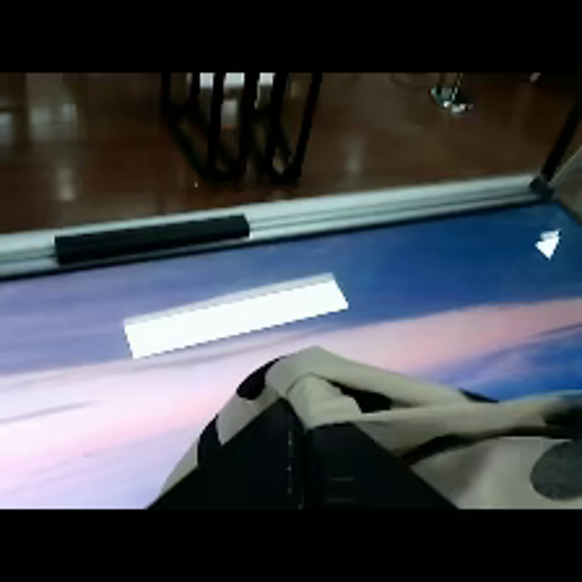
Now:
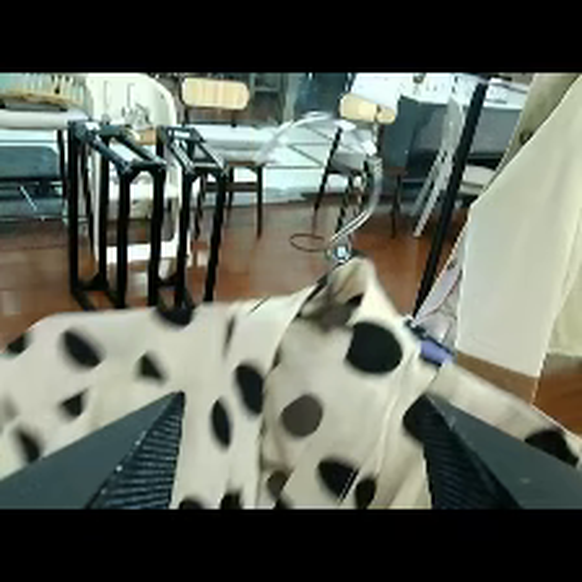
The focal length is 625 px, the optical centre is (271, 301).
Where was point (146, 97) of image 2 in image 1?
out of view
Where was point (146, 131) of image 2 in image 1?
out of view
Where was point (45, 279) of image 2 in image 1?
[134, 101]
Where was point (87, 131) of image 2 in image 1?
out of view
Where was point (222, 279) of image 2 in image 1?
[317, 117]
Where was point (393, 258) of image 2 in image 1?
[503, 104]
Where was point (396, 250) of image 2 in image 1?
[507, 95]
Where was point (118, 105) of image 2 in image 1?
out of view
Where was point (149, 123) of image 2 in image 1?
out of view
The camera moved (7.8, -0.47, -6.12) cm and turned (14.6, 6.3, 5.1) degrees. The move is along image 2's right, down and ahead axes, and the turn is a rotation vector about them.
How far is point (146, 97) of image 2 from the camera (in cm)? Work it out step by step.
Match in image 1: out of view, so can't triangulate
Depth ≈ 282.3 cm
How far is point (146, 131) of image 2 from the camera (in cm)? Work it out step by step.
Match in image 1: out of view, so can't triangulate
Depth ≈ 285.5 cm
